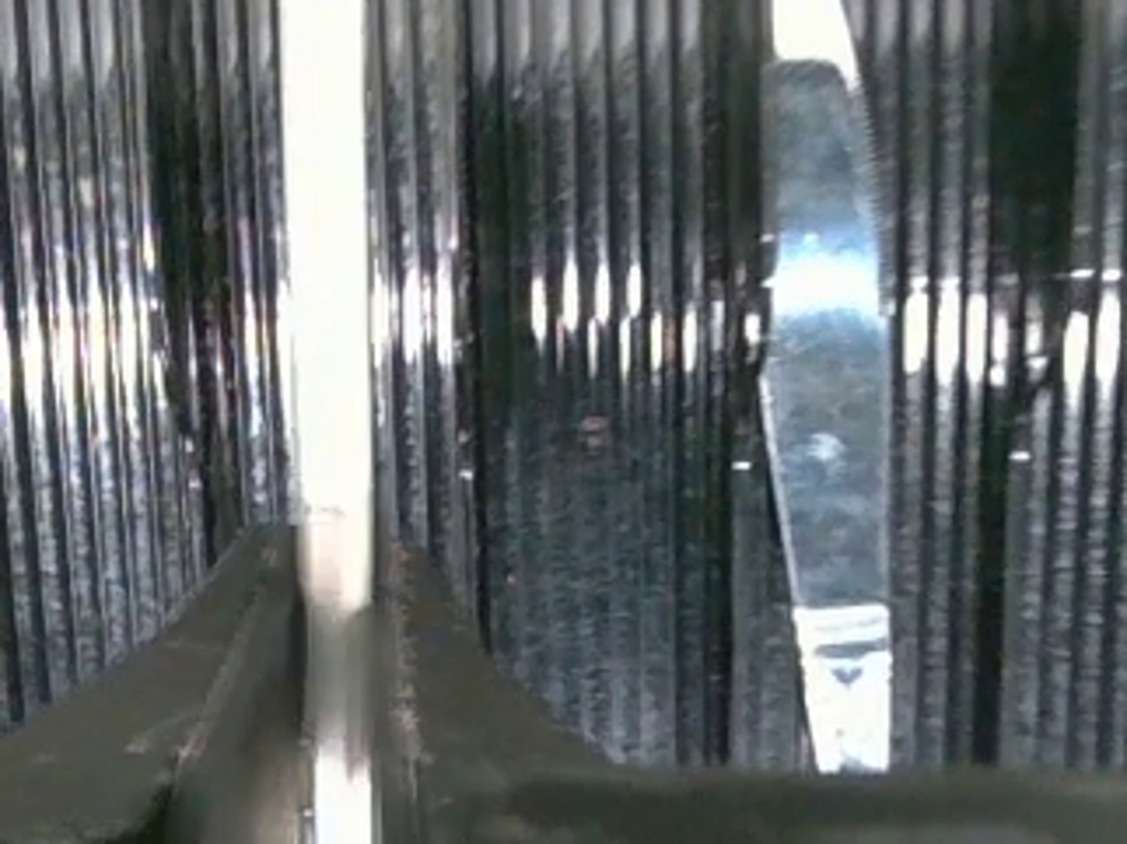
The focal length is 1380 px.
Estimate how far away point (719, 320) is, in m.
0.219
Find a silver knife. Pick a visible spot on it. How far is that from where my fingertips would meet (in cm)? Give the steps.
Where the fingertips would meet: pixel (332, 566), depth ~ 14.9 cm
Silver knife: pixel (827, 372), depth ~ 21.8 cm
Forward = object depth - fingertip depth = 21.8 - 14.9 = 6.9 cm
Right of the fingertips ~ 7.6 cm
Down from the fingertips ~ -2.3 cm
Distance = sqrt(forward**2 + right**2 + down**2) = sqrt(6.9**2 + 7.6**2 + (-2.3)**2) = 10.5 cm
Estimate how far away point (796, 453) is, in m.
0.220
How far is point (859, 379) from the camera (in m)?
0.218
